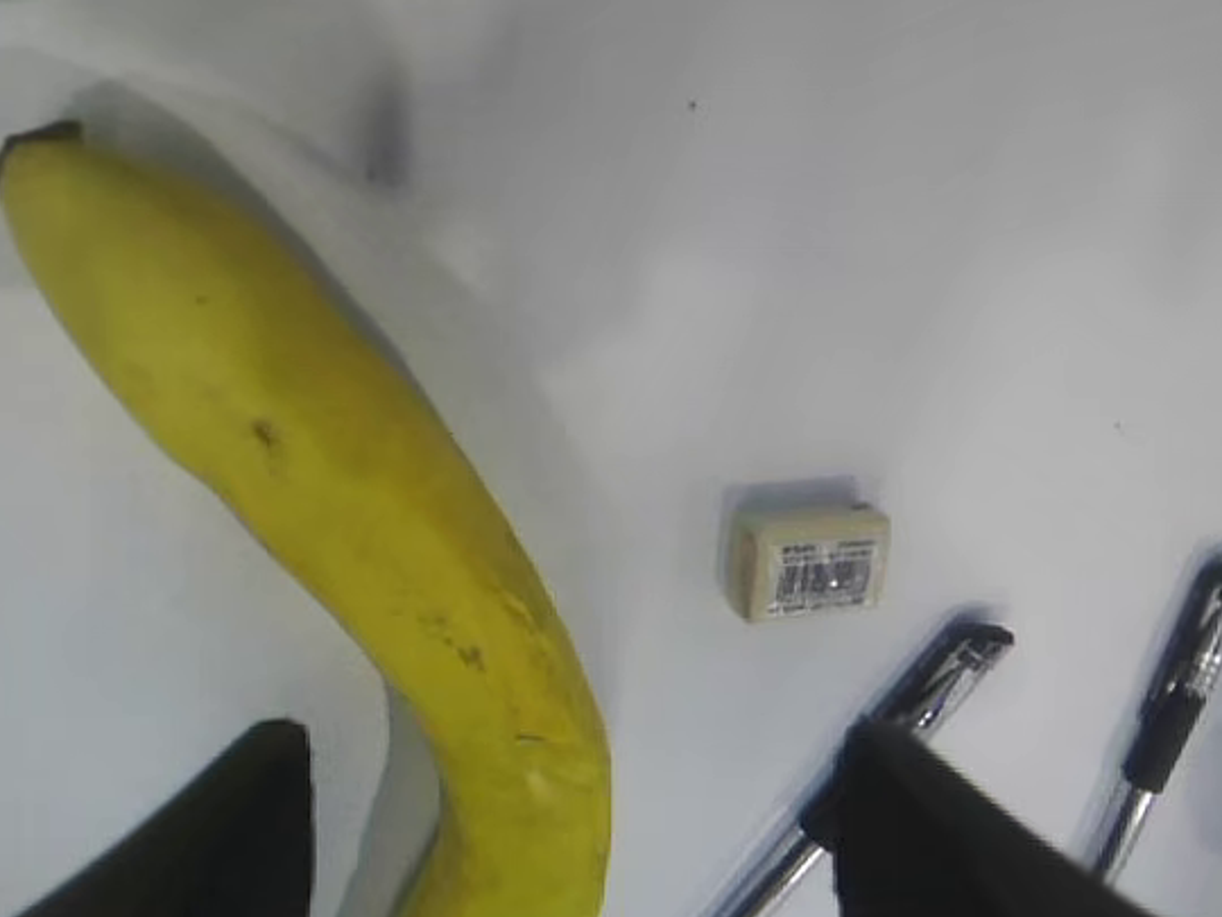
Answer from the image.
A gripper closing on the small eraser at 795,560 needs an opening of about 0.8 inches.
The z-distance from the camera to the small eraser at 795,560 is 8.9 inches.
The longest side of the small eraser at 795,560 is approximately 1.3 inches.
